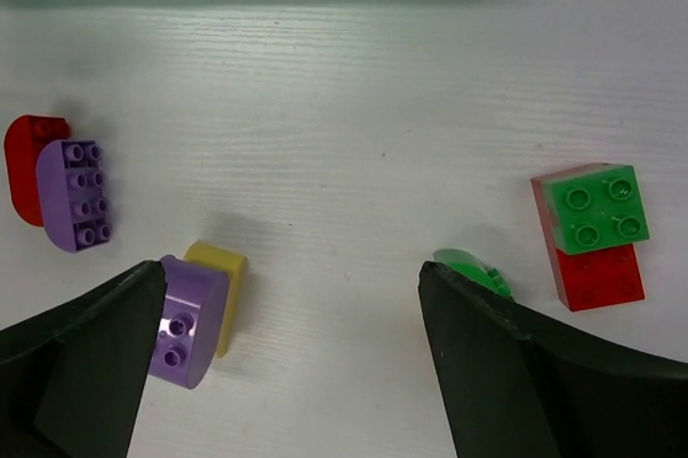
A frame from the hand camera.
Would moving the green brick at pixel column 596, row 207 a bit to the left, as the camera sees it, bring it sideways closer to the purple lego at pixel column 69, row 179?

yes

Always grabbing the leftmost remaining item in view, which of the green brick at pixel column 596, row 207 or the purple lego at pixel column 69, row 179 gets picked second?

the green brick

